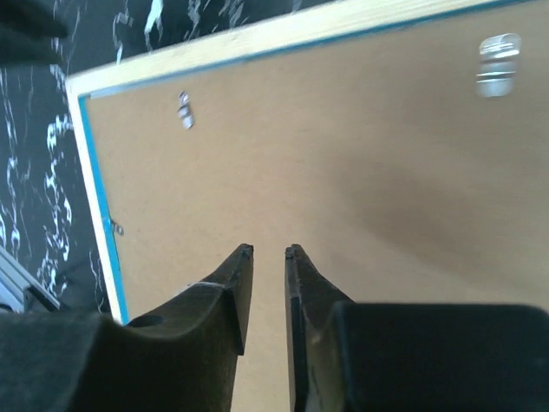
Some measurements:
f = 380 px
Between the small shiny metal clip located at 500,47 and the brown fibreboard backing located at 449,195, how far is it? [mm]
~64 millimetres
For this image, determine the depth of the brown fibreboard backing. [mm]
~172 millimetres
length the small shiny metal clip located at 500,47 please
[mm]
~23 millimetres
